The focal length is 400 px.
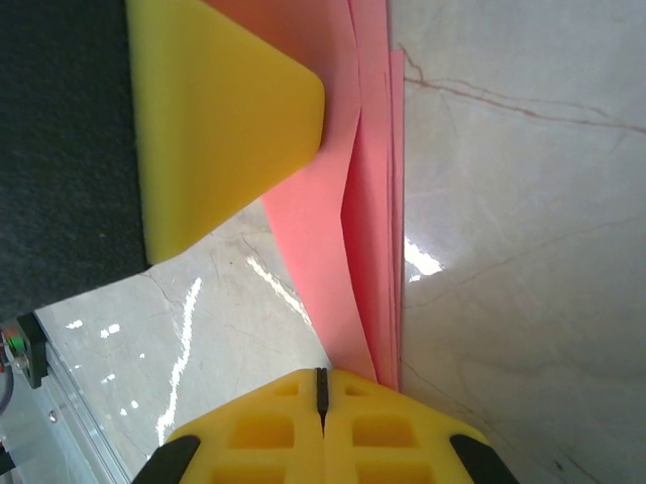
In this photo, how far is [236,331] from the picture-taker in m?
0.117

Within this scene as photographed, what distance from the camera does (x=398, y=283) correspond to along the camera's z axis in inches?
2.96

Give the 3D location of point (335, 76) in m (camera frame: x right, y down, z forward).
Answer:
(0.003, -0.031, 0.072)

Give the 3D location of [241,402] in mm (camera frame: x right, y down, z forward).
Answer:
(-14, 30, 74)

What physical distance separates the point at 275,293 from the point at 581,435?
67 mm

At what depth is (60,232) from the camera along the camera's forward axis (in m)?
0.048

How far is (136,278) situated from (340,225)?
10.8 cm

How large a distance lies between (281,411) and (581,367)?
0.049 m

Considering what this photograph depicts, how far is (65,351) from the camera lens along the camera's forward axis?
0.843ft

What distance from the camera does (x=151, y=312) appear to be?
153 millimetres

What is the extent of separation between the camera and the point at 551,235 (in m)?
0.056

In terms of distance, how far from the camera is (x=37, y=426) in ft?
1.246

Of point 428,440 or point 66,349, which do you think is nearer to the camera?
point 428,440

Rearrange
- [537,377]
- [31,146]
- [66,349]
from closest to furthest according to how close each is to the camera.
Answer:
[31,146] < [537,377] < [66,349]

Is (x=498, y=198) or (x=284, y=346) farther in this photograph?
(x=284, y=346)

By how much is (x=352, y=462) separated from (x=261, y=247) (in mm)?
56

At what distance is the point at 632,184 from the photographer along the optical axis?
0.049 meters
